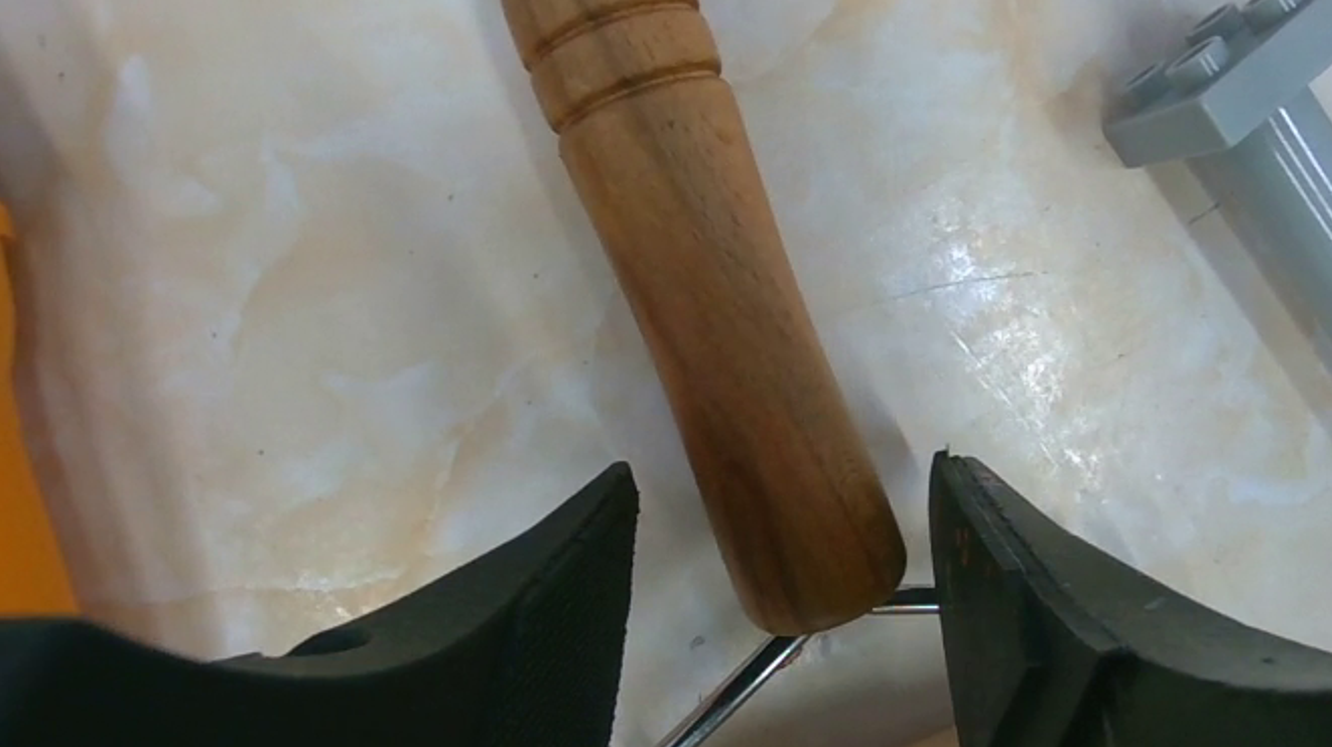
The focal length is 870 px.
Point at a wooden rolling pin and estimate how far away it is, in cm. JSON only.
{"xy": [601, 5], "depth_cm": 11.9}
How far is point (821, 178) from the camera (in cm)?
15.6
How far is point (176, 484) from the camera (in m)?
0.15
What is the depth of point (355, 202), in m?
0.15
